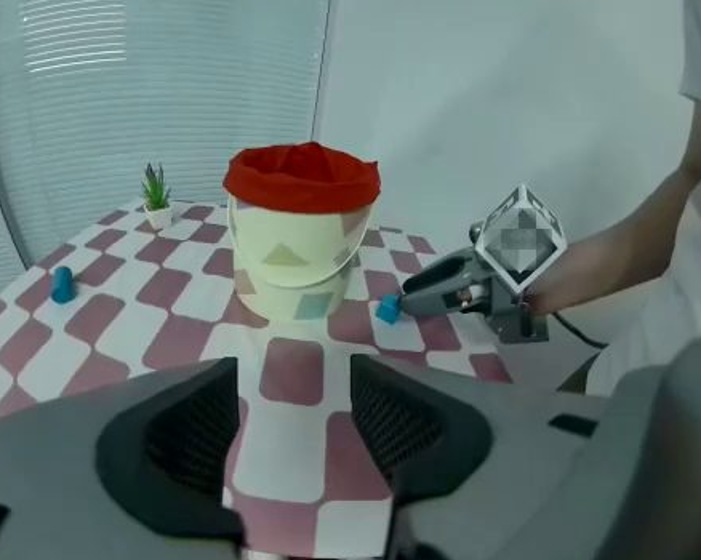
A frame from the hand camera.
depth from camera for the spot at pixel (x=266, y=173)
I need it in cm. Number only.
31.3
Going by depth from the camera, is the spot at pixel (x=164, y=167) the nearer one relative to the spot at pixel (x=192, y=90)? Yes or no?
no
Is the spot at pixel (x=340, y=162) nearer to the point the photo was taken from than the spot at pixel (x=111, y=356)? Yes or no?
no
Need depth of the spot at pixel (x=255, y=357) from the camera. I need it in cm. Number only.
26.6
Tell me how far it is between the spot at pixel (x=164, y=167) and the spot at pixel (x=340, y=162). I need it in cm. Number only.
61.6
